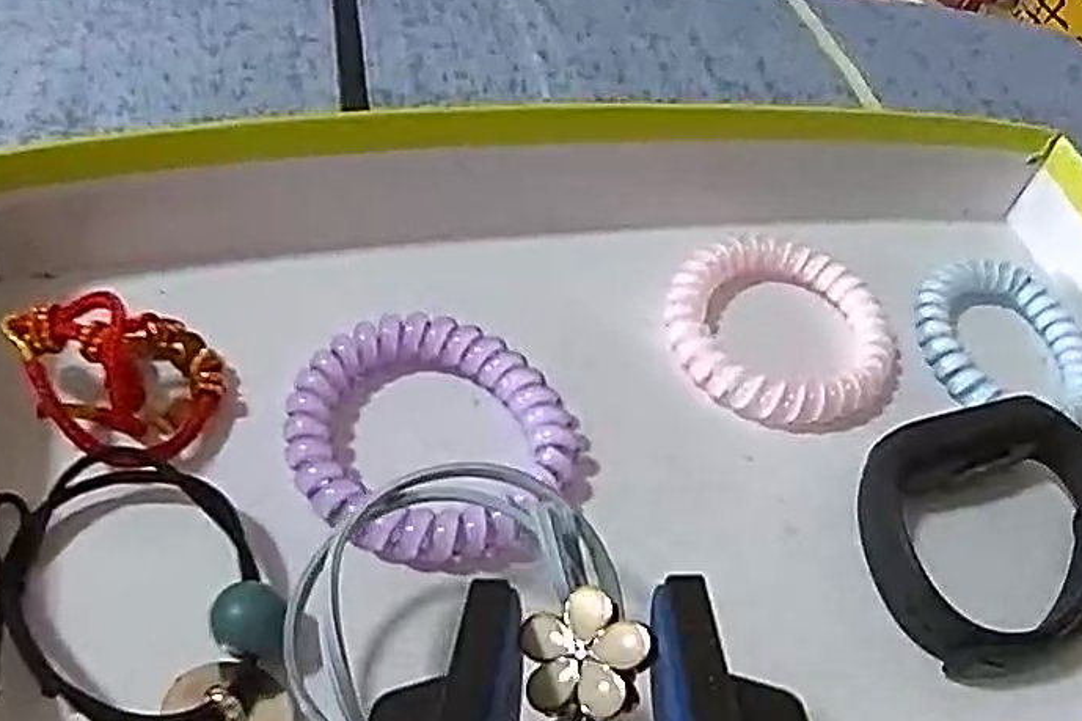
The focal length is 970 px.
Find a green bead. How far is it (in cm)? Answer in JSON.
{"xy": [250, 613], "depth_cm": 13.9}
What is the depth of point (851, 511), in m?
0.19
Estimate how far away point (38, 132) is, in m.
0.21
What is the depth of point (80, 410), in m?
0.16
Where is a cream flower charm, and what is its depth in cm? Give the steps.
Location: (581, 649)
Edge pixels: (578, 711), (593, 588)
Apparent size = √((593 − 578)² + (711 − 588)²) = 124 px
True size ≈ 1.5 cm
Distance from the camera = focal length × true size / apparent size = 970 × 1.5 / 124 = 11.7 cm
